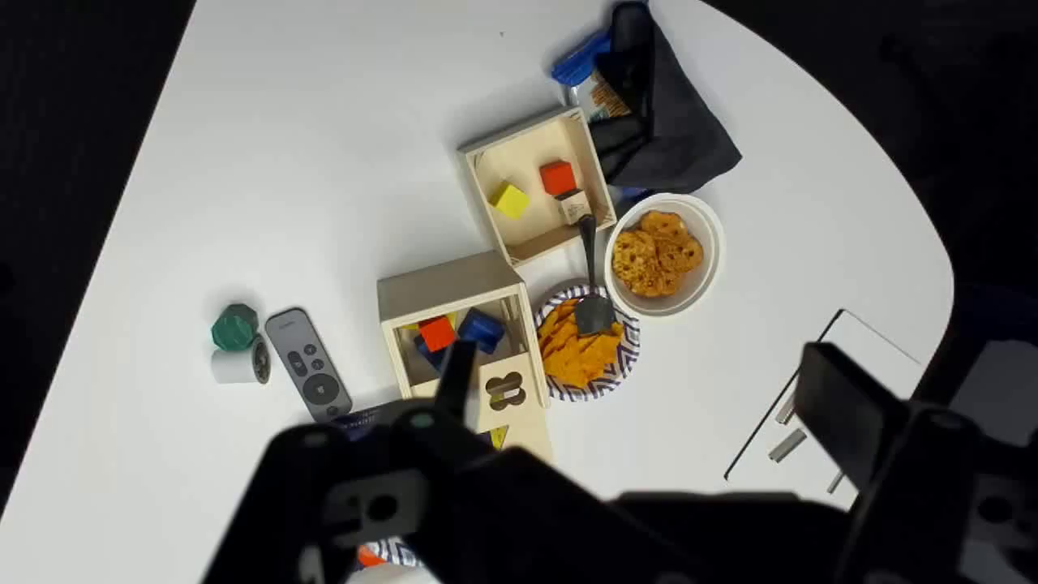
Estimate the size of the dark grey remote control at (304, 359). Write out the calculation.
Actual span ≈ 13.7 cm
Edges: (281, 313), (334, 417)
Apparent span = √((334 − 281)² + (417 − 313)²) = 117 px
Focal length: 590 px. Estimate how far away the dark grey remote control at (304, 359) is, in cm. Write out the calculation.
Depth = focal length × actual span ÷ apparent span = 590 × 13.7 ÷ 117 = 69.1 cm
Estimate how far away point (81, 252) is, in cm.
125.9
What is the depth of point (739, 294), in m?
0.793
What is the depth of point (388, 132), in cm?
62.4
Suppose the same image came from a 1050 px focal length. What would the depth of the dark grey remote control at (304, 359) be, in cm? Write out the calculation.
Depth = focal length × actual span ÷ apparent span = 1050 × 13.7 ÷ 117 = 122.9 cm
